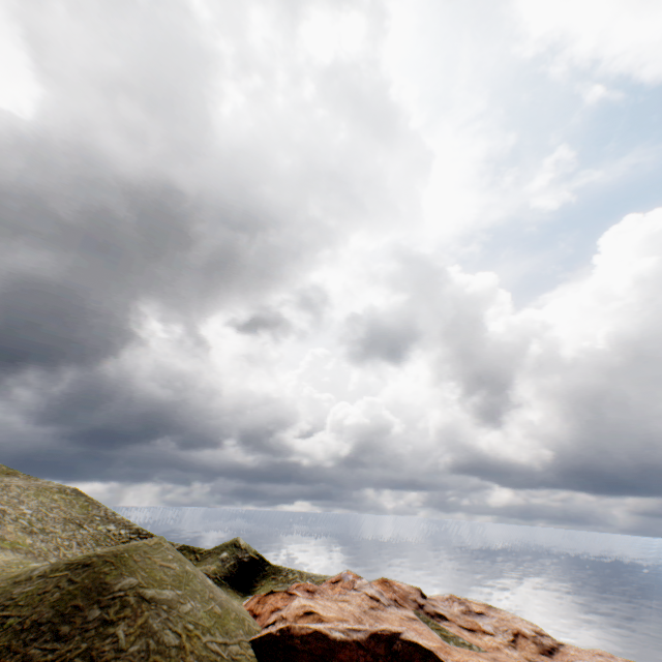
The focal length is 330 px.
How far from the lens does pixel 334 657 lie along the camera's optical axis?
66.1 feet

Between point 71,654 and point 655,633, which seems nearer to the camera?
point 71,654

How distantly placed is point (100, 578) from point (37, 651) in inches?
151

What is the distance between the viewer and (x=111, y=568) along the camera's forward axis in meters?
20.0

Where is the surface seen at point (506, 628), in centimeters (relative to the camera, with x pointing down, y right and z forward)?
(3310, 1952, 3684)

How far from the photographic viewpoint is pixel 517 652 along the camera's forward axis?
33750 millimetres

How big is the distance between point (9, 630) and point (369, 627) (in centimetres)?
1968

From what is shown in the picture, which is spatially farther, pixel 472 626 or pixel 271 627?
pixel 472 626

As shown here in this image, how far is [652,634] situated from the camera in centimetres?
7138

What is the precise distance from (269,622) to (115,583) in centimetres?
1065

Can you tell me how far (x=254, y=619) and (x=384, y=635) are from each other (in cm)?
997

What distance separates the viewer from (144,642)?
1658cm

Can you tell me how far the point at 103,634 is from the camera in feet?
54.1

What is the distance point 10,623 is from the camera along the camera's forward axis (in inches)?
654

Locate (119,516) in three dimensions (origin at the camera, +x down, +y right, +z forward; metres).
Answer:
(26.85, -30.60, 47.88)

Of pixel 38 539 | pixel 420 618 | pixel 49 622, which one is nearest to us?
pixel 49 622

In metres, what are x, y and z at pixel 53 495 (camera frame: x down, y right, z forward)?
(23.40, -39.38, 46.94)

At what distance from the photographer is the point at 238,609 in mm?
23844

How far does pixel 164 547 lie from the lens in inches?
934

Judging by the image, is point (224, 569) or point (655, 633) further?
point (655, 633)

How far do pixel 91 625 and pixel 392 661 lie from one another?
17010 millimetres

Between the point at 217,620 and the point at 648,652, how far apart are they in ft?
297

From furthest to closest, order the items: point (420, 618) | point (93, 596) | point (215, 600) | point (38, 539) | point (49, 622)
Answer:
point (38, 539) > point (420, 618) > point (215, 600) > point (93, 596) > point (49, 622)
